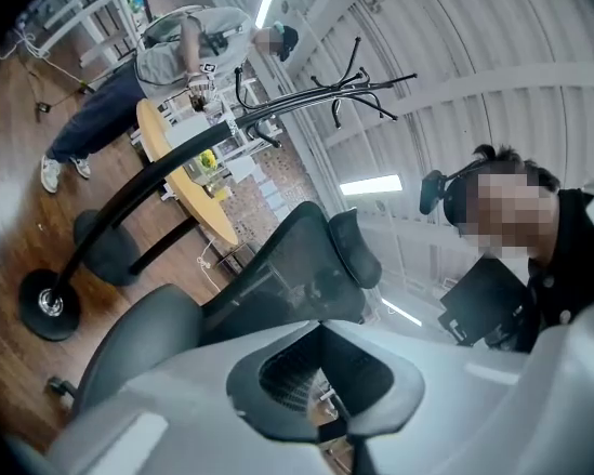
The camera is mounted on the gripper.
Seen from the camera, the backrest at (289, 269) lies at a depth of 40 cm.
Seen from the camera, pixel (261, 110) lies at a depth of 35 cm.
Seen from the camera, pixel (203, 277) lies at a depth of 162 cm.
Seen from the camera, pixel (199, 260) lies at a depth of 177 cm.
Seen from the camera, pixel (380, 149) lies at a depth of 178 cm.
